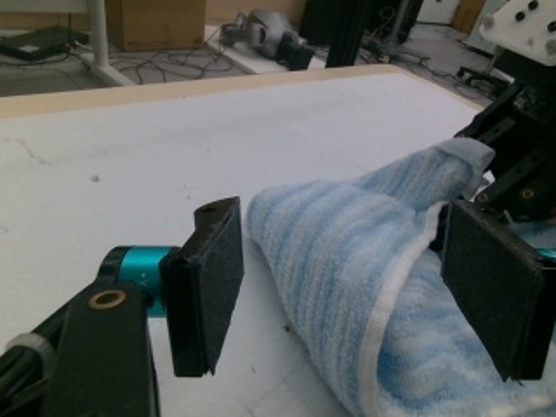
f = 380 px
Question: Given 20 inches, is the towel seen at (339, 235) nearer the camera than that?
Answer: Yes

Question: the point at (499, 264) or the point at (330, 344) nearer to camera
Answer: The point at (499, 264)

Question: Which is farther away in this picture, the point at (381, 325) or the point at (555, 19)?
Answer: The point at (555, 19)

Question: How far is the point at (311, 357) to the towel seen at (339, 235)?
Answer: 2.2 inches

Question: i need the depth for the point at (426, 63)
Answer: 131.9 inches

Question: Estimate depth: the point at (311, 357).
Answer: 6.5 inches

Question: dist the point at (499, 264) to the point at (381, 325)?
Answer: 2.2 inches

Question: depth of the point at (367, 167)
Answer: 12.9 inches

